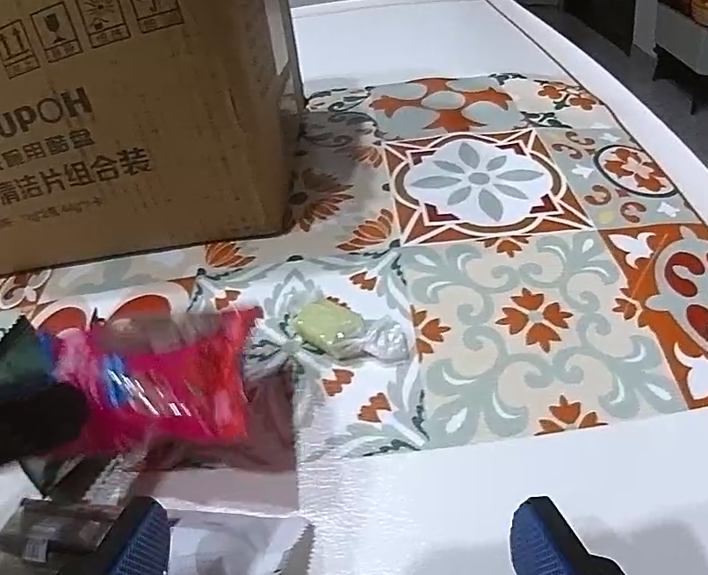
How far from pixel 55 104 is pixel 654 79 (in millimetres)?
2569

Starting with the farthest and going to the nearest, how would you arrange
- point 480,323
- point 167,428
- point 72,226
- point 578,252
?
point 72,226 → point 578,252 → point 480,323 → point 167,428

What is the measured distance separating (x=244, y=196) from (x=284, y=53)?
9.8 centimetres

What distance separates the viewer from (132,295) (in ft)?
0.768

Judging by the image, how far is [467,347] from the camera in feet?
0.617

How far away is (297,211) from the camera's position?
0.862ft

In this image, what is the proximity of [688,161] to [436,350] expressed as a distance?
202mm

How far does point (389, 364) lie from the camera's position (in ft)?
0.614

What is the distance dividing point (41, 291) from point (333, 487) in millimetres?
193

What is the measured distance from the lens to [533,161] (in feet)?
0.896

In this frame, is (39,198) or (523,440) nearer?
(523,440)

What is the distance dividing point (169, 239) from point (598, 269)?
19.3 centimetres

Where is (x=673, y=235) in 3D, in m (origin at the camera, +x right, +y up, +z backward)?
(0.147, 0.028, -0.219)

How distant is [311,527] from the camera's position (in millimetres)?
147

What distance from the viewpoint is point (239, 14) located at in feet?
0.616

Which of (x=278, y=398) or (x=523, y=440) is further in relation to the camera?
(x=278, y=398)

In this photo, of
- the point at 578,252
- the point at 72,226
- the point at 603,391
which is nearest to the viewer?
the point at 603,391

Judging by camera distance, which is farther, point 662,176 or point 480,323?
point 662,176

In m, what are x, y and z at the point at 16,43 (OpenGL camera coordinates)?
(-0.131, 0.102, -0.169)

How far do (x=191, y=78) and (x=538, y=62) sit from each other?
11.70 inches

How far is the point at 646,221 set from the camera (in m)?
0.229

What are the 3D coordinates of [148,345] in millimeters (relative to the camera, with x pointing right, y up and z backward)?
(-60, -16, -150)

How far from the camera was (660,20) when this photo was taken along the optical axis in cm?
187.3
